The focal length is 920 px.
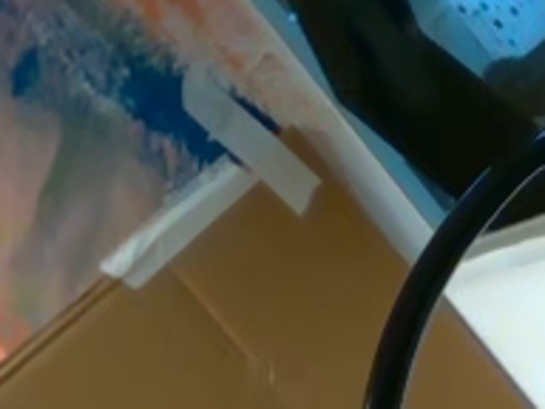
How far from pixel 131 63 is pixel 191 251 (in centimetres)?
21.3

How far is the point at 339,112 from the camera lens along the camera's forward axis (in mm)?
1081

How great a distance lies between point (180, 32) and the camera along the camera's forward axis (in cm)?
104.5

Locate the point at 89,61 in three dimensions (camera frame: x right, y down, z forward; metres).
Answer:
(-0.191, -0.150, 1.006)

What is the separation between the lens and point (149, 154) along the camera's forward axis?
100.2cm

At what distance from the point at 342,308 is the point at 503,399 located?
22.8 cm

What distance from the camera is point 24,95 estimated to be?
97.7cm

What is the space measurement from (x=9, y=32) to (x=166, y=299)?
12.54 inches

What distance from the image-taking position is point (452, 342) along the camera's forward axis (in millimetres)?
1058

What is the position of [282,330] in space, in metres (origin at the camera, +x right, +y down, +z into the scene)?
(0.012, 0.138, 0.998)

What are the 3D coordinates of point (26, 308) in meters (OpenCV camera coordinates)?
(-0.242, 0.104, 0.929)

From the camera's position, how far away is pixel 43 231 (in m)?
0.95

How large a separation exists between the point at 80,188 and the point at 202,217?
0.13 metres

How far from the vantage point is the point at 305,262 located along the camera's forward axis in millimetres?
1026

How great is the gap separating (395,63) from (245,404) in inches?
16.38

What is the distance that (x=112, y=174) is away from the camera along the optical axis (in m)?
0.99

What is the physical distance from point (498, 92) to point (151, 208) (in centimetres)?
39.2

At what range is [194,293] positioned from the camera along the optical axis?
977 mm
